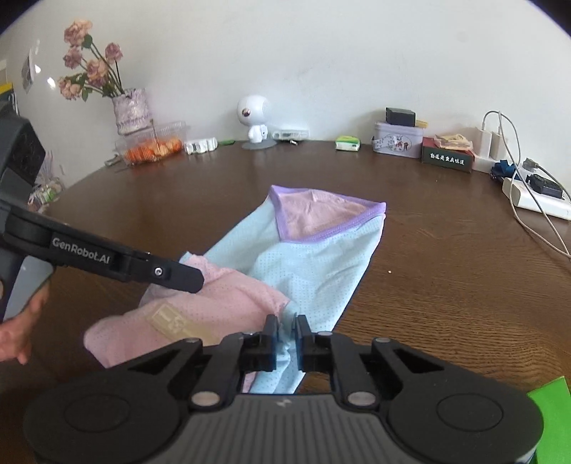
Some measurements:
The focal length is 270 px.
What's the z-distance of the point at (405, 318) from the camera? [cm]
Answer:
18 cm
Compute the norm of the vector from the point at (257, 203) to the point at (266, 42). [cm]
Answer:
49 cm
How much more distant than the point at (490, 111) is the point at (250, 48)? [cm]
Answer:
14 cm
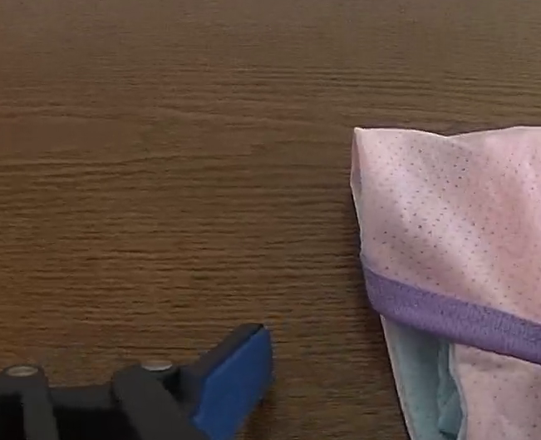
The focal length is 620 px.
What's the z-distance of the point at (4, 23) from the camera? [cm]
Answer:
31 cm
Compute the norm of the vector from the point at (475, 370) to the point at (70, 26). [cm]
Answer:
26 cm
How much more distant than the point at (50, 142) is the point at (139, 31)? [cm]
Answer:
5 cm
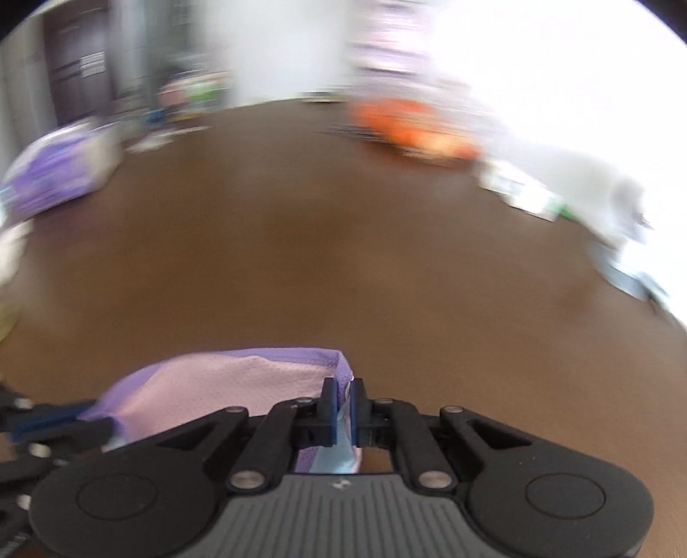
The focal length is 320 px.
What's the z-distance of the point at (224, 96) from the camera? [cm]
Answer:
143 cm
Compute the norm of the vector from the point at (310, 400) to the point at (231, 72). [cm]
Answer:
179 cm
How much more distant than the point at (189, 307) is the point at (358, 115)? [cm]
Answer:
21 cm
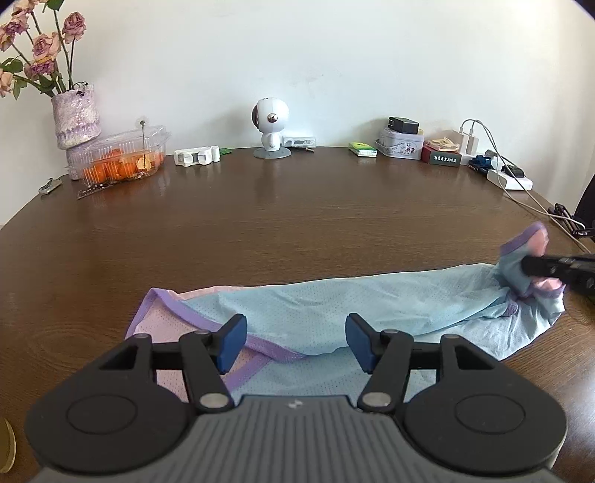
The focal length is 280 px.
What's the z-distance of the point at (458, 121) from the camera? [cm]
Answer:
64 cm
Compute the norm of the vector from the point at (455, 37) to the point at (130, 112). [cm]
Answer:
89 cm
